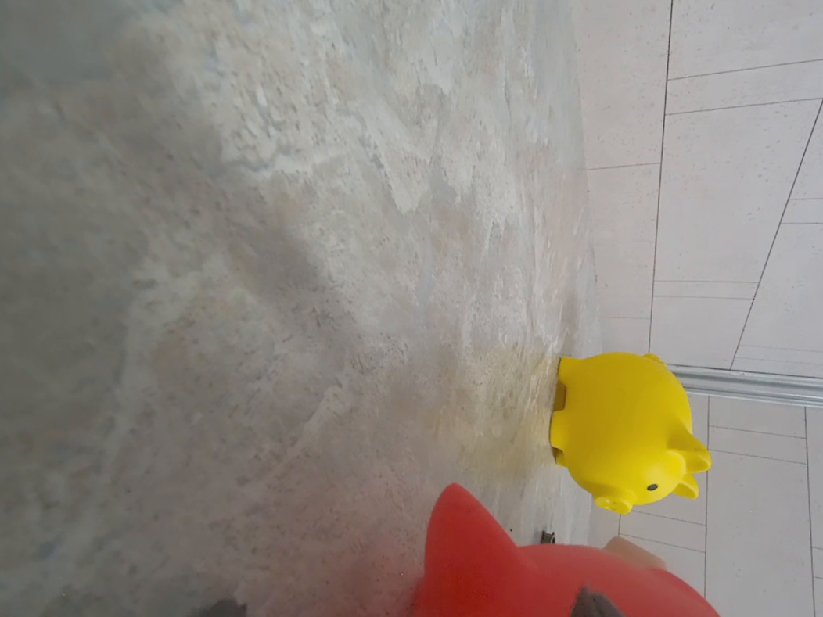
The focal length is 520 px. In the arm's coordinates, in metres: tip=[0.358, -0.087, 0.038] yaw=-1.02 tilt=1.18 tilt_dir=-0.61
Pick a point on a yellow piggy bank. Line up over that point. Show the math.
Yellow piggy bank: at (628, 448)
Spot straight below the gripper: (280, 577)
Error right in the picture ≈ 0.322 m
Error up in the picture ≈ -0.065 m, ignoring height (the point only appears above the landing spot because of the viewpoint)
Picture right, in the arm's axes = (cos(yaw), sin(yaw)) = (cos(-1.02), sin(-1.02)) = (0.523, -0.852)
Picture up, in the arm's axes = (-sin(yaw), cos(yaw)) = (0.852, 0.523)
Move = error right × picture right + error up × picture up = 0.322 × (0.523, -0.852) + (-0.065) × (0.852, 0.523) = (0.113, -0.308) m
Target = tip + move = (0.358, -0.087) + (0.113, -0.308) = (0.471, -0.395) m
Length of the move = √(0.113² + (-0.308)²) = 0.328 m
Lined up already (within 0.02 m)? 0.328 ≥ 0.02, so no
